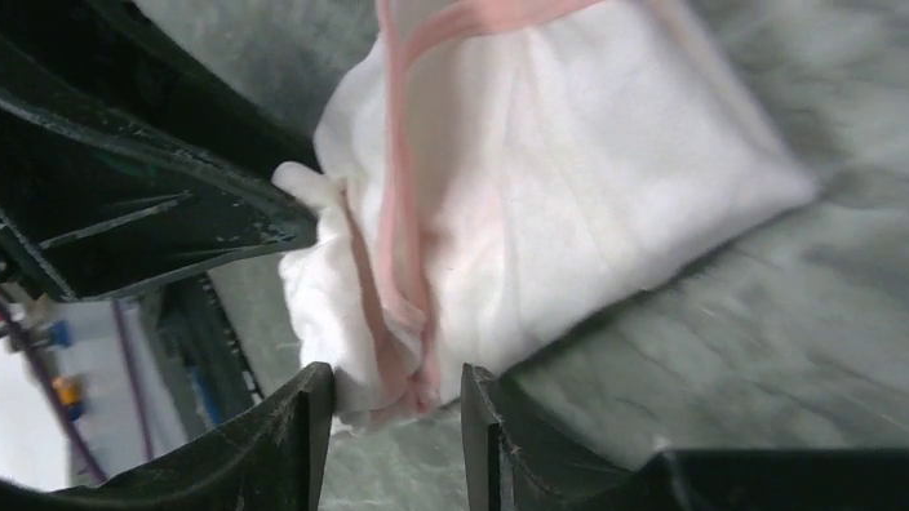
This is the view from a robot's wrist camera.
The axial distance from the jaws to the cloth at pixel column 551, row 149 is 18 mm.
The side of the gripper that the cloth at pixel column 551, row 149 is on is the right.
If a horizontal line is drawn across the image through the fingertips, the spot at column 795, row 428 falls below it.
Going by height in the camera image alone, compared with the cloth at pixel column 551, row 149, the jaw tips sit lower.
